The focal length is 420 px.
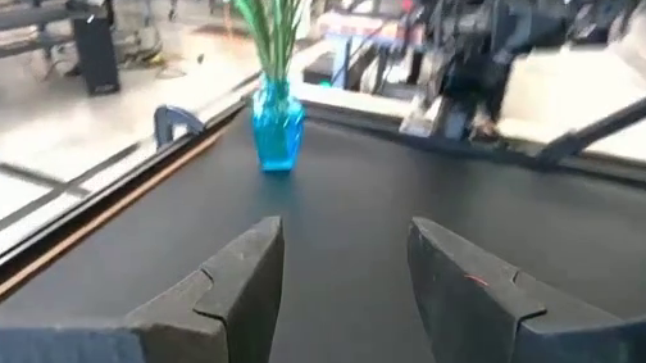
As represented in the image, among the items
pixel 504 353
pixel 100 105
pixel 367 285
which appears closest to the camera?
pixel 504 353

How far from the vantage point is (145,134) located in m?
2.593

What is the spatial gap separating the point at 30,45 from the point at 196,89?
138.8cm

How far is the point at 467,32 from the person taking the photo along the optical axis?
0.446 meters

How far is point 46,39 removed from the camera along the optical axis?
3.310 m

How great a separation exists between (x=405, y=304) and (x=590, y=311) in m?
0.341

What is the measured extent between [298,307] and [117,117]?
282.1 centimetres

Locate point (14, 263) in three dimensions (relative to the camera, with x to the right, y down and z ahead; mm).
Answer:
(-294, 78, 388)

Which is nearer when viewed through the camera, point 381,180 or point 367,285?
point 367,285

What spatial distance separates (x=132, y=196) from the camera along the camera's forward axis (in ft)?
1.665

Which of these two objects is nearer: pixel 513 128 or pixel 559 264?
pixel 559 264

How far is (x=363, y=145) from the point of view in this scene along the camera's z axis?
66.5 cm

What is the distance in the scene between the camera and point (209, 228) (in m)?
0.467

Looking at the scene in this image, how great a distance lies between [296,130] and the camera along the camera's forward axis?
563mm

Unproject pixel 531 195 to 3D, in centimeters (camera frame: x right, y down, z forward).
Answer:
(27.9, 1.9, 56.4)

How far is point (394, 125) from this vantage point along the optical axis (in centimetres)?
70.0

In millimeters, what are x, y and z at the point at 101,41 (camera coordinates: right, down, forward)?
(-1594, -1007, 2904)

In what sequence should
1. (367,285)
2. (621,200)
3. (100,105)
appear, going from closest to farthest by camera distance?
(367,285), (621,200), (100,105)

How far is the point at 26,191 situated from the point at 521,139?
223.2 cm

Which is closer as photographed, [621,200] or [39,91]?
[621,200]

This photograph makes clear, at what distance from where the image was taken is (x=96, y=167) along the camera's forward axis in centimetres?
222.2

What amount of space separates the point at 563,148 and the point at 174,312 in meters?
0.669

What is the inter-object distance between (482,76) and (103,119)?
2.742 meters
